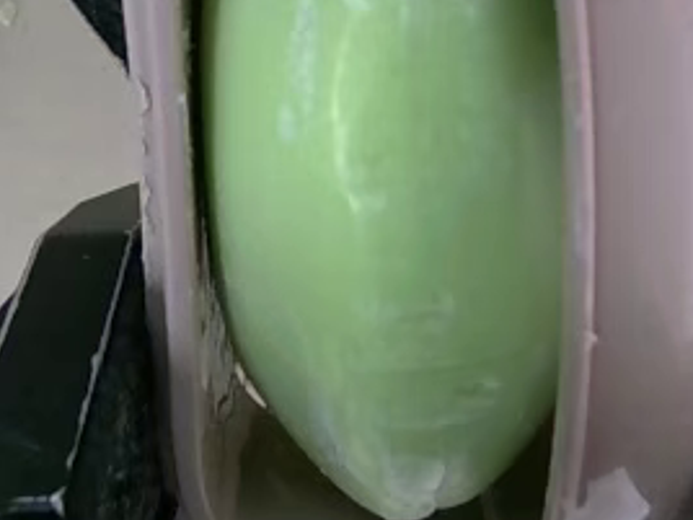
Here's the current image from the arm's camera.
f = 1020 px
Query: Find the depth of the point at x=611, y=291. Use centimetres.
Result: 5.9cm
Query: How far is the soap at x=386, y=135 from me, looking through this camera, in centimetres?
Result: 5.7cm
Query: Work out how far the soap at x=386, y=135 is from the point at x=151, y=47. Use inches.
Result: 0.6in
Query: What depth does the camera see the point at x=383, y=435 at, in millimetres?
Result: 63mm
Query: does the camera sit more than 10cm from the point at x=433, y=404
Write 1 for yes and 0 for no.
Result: 0
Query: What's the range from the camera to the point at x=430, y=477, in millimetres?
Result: 65mm
